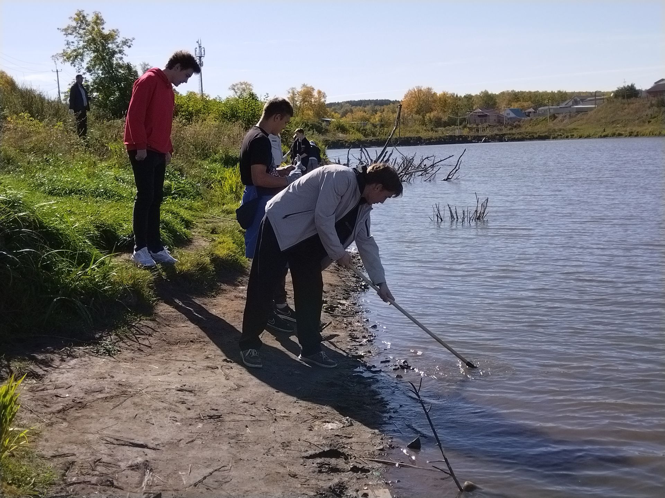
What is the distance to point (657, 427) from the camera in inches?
183

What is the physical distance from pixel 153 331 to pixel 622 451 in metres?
3.55

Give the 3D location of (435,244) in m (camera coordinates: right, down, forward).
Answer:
(1.97, -0.09, 12.47)

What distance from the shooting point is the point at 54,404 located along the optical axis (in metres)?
3.73

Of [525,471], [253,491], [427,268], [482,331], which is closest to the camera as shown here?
[253,491]

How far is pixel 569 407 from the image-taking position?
16.3 ft

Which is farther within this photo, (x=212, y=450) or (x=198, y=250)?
(x=198, y=250)

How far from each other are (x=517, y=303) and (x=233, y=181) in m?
5.76

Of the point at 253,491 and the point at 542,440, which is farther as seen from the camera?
the point at 542,440

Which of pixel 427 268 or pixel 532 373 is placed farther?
pixel 427 268

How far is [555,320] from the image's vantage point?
727cm

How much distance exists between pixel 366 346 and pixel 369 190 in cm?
215

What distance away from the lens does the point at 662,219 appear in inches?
582

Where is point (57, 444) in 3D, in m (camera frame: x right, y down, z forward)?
(-1.38, 0.99, 3.28)

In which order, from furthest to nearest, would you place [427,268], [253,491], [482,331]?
1. [427,268]
2. [482,331]
3. [253,491]

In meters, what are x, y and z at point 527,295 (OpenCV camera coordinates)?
(2.51, 0.60, 8.39)

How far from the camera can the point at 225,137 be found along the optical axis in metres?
17.5

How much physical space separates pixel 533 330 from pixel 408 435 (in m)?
3.07

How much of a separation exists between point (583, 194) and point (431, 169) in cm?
665

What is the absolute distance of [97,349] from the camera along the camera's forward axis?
462cm

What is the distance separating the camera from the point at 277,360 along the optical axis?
5.19 m

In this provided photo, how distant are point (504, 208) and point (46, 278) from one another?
48.0 feet

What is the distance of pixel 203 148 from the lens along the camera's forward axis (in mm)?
15805
